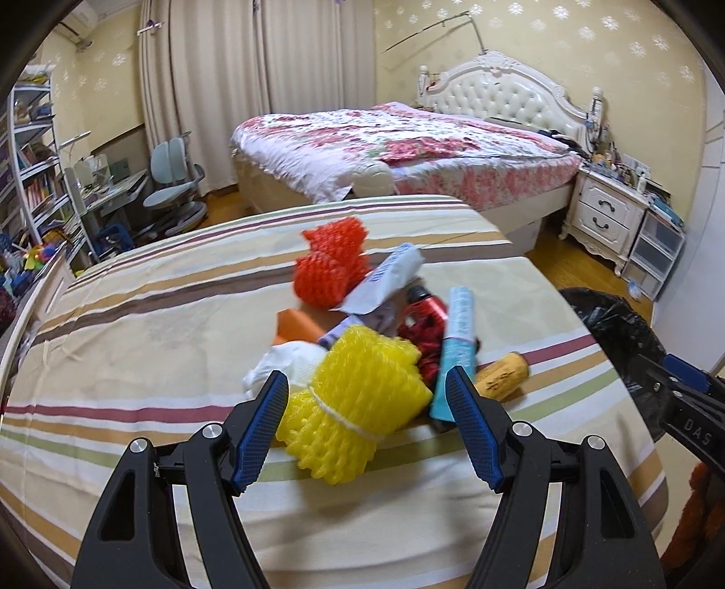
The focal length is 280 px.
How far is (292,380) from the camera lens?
13.3 cm

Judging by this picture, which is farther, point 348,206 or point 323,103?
point 323,103

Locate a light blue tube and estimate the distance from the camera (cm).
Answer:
(458, 354), 14.9 cm

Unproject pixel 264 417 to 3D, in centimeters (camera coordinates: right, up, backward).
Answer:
(-3.6, -4.0, -8.7)

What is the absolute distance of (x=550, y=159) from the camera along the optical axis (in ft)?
3.366

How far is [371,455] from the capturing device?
0.406 feet

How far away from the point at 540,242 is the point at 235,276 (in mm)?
1805

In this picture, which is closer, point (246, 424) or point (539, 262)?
point (246, 424)

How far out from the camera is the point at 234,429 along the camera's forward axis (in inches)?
2.98

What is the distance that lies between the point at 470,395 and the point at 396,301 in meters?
0.135

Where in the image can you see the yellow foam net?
(358,399)

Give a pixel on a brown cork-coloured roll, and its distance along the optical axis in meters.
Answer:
(503, 376), 0.146 meters

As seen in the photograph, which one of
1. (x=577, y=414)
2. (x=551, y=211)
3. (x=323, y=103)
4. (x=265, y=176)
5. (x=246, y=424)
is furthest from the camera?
(x=323, y=103)

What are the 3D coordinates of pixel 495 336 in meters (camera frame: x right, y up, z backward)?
(0.100, -0.024, -0.197)

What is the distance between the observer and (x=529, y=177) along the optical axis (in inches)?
37.37

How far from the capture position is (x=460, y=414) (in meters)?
0.096

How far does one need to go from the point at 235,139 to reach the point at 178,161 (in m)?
0.697

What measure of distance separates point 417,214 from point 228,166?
8.688 feet

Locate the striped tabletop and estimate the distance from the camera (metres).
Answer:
(136, 345), 0.197 metres

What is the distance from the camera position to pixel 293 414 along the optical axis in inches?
4.72

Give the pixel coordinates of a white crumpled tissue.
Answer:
[290, 363]

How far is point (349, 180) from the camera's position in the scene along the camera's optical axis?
0.589m

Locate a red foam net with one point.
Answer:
(331,267)
